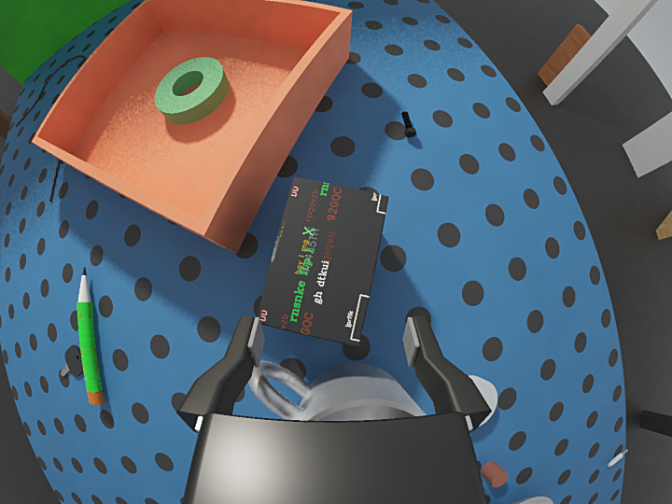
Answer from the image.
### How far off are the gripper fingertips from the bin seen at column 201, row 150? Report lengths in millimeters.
185 mm.

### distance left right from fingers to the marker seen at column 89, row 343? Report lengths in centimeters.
20.9 cm left.

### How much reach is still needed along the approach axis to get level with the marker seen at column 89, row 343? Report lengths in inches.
0.7 in.

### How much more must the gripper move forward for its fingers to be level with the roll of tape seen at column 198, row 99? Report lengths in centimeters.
15.3 cm.

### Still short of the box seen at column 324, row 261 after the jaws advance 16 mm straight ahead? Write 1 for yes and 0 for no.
1

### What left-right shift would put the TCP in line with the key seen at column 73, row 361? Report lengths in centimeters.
24.7 cm left.

